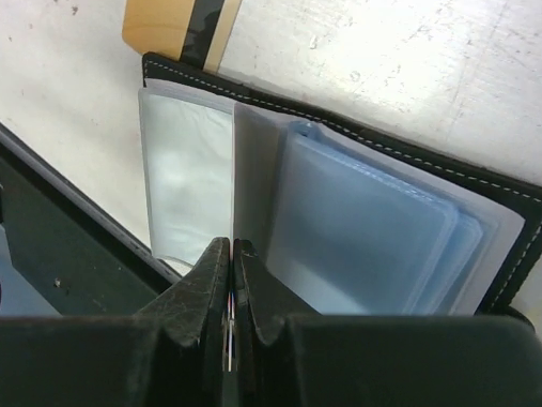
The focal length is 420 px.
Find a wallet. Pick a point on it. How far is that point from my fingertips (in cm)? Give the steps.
Where the fingertips would meet: pixel (231, 247), depth ≈ 14.9 cm
Wallet: pixel (373, 223), depth ≈ 12.9 cm
Forward = object depth - fingertip depth = 12.9 - 14.9 = -2.0 cm
Right of the fingertips ≈ 4.4 cm
Down from the fingertips ≈ -1.0 cm
Total distance = √(forward² + right² + down²) = √((-2.0)² + 4.4² + (-1.0)²) = 4.9 cm
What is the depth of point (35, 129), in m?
0.277
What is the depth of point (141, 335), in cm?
3.5
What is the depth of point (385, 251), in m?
0.130
